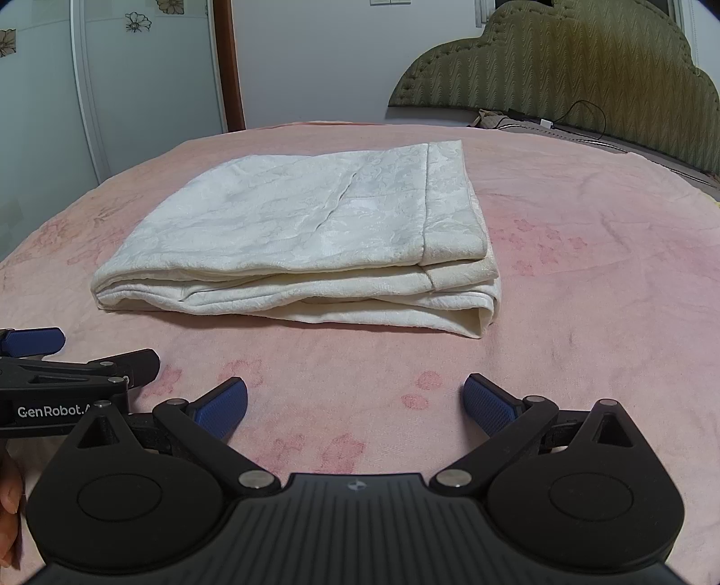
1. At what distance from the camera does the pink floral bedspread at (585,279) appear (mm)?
212 mm
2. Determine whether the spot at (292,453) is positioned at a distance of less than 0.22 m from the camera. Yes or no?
Yes
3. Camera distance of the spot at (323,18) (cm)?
108.1 cm
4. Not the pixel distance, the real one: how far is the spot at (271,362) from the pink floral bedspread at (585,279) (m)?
0.226 m
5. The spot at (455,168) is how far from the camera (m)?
0.240 m
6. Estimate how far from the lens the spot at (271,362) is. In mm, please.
165 mm
